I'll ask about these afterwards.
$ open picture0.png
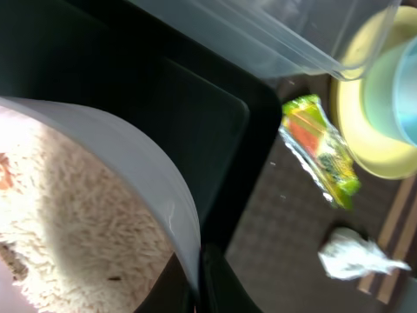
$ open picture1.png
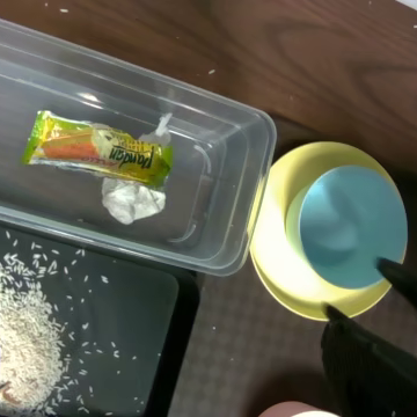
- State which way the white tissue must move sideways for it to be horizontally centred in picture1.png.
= right
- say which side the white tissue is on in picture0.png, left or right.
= right
